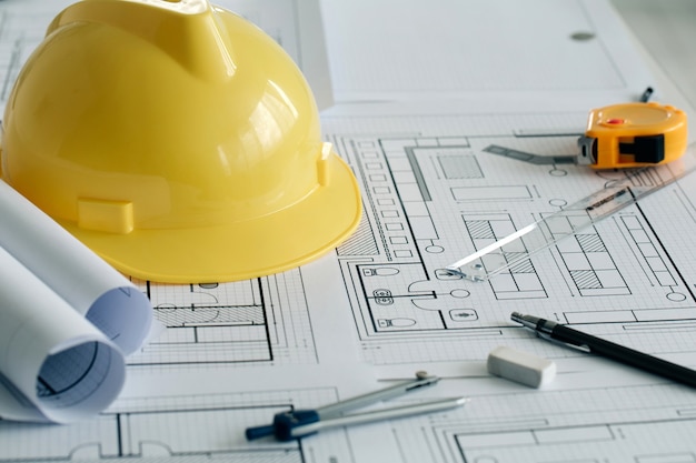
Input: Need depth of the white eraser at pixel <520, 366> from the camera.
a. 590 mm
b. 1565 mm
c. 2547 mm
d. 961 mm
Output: d
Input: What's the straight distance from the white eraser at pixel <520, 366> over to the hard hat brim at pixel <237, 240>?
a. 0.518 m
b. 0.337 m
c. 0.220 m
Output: c
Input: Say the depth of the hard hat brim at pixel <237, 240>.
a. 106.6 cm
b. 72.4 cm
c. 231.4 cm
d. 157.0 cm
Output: a
